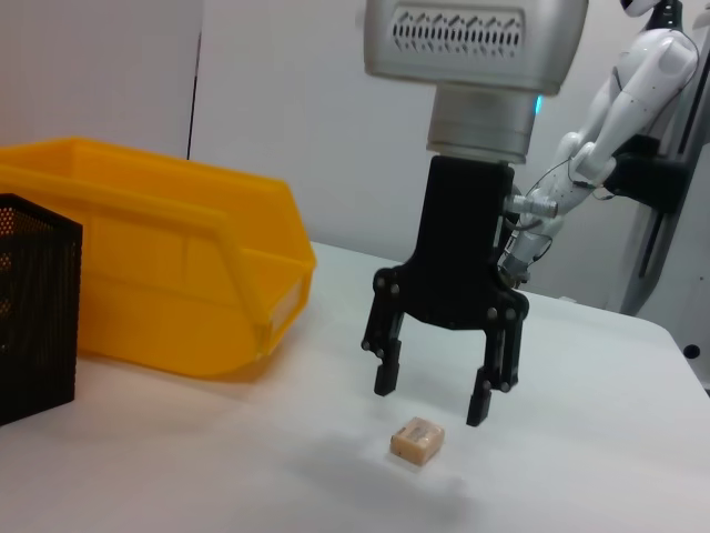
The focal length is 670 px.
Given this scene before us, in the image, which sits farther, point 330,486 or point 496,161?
point 330,486

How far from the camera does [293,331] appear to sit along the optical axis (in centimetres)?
56.0

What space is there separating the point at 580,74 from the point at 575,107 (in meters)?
0.104

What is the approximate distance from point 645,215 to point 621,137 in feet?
1.126

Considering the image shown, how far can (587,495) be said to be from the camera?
40.7 centimetres

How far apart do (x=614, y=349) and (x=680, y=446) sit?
17.1 centimetres

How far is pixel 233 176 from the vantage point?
0.533m

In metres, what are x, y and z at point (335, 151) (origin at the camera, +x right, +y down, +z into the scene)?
(-0.015, -0.145, 0.830)

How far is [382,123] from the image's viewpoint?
2.670 feet

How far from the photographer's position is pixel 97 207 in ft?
1.381

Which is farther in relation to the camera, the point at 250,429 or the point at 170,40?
the point at 170,40

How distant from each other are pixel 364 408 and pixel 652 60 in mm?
1567

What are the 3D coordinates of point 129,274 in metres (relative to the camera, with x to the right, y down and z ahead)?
(-0.139, 0.004, 0.433)

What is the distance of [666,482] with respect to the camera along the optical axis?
17.23 inches

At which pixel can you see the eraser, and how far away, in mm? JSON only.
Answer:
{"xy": [418, 439], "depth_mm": 405}

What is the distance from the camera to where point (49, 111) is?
0.581m

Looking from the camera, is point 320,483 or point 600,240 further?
point 600,240

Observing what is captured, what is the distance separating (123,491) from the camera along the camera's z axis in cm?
33.8
